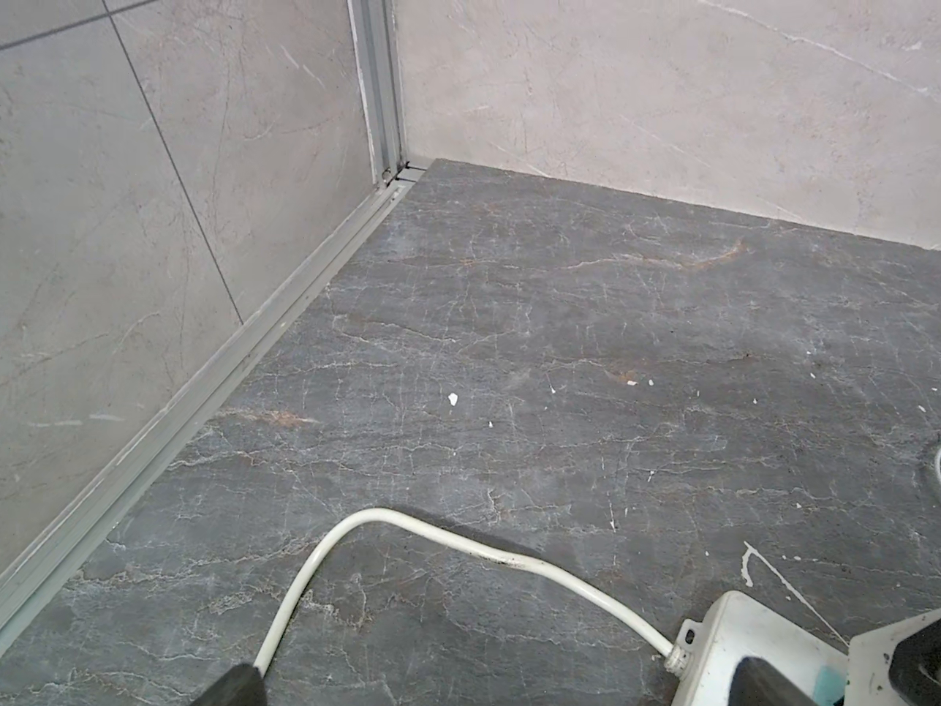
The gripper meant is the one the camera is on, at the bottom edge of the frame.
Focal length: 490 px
The side of the gripper that the white power strip at pixel [741, 629] is on is the right.
The fingertips would draw even with the white power strip at pixel [741, 629] after a forward move of 96 mm.
